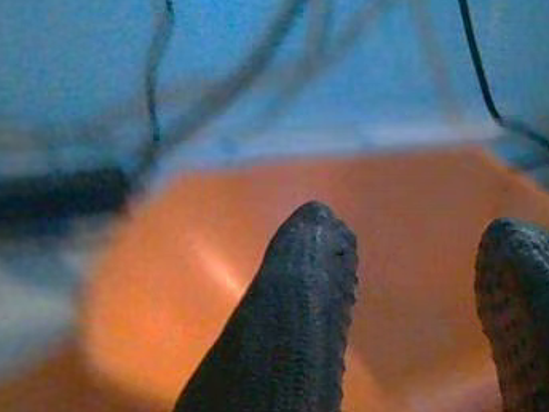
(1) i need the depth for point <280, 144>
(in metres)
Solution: Estimated at 0.552 m.
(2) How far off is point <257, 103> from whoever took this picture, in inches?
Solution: Close to 21.2 in.
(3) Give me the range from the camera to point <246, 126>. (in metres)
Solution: It's about 0.545 m away.
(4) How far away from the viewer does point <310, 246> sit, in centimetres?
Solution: It's 8.9 cm away.
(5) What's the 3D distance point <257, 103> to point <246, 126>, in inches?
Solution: I'd say 0.9 in.
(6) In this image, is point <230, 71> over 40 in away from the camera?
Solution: no
